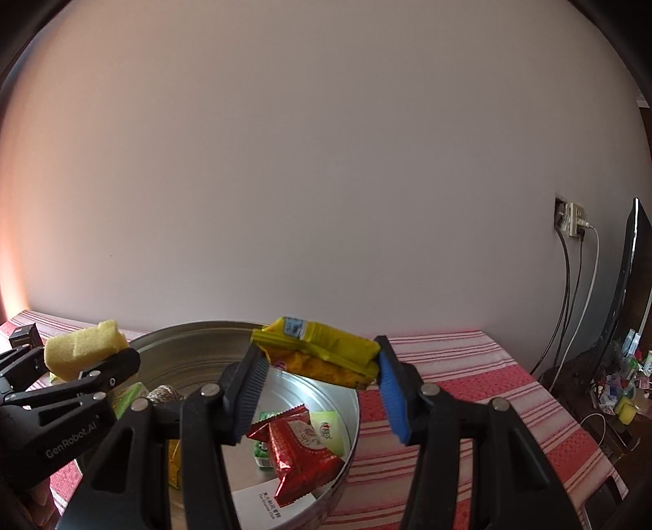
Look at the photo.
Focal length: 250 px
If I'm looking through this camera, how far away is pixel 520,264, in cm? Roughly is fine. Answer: Roughly 38 cm.
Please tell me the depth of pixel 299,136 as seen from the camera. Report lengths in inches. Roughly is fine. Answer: The camera is 12 in from pixel 299,136.
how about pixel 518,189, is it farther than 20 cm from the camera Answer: Yes
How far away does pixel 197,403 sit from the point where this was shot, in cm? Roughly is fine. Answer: Its depth is about 7 cm.
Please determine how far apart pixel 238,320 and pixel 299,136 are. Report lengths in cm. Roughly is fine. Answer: 29 cm
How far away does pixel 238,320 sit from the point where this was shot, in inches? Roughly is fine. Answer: Roughly 15 in from the viewpoint.
